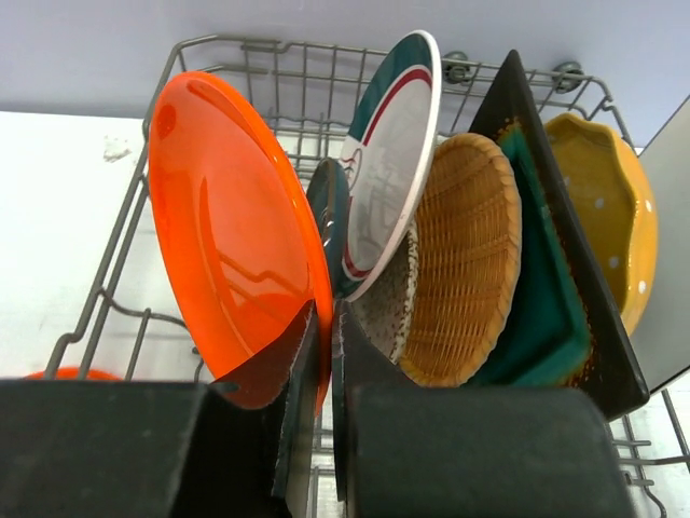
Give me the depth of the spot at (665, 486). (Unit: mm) About 322 mm.
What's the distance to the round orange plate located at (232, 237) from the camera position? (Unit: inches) Estimated at 7.8 in.
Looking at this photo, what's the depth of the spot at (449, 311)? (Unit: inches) Around 11.0 in.
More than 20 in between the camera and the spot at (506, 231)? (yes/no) no
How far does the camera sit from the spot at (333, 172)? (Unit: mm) About 281 mm from the camera.
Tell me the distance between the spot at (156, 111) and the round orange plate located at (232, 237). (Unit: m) Approximately 0.062 m.
